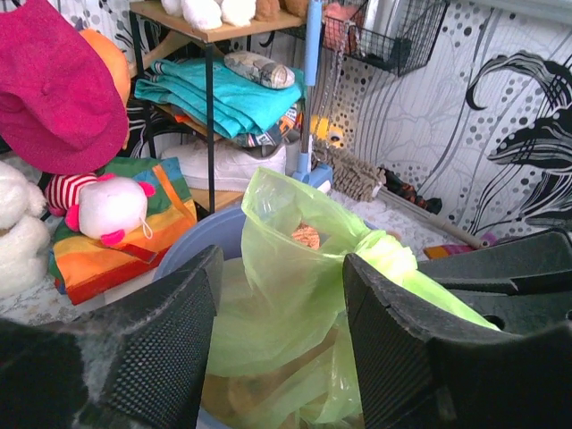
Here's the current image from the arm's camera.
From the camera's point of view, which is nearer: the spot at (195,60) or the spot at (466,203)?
the spot at (195,60)
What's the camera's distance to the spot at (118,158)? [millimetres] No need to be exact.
about 703mm
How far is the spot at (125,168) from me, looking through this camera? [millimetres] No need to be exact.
about 694mm
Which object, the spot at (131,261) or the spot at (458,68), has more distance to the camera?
the spot at (458,68)
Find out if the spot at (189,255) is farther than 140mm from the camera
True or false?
true
